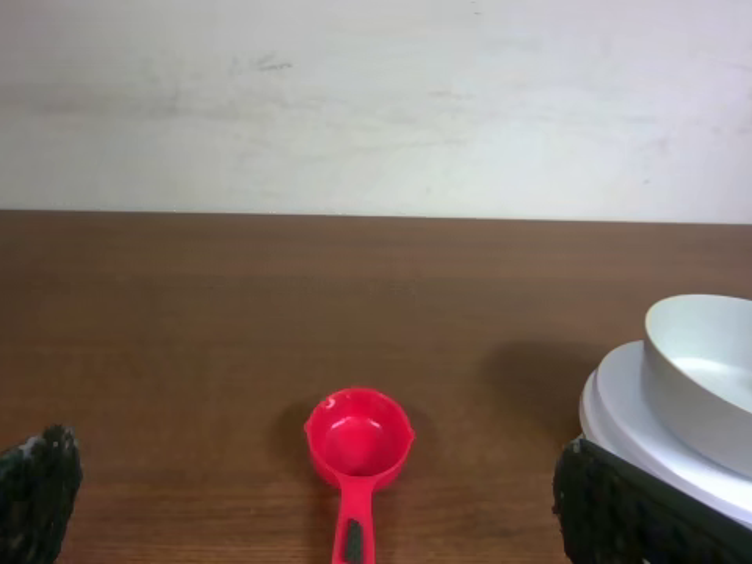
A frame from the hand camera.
| fingertip plane to the scale at (639, 439) | 14.0 centimetres |
| the bowl at (743, 384) depth value | 30.7 centimetres |
| the scale at (639, 439) lateral side | right |
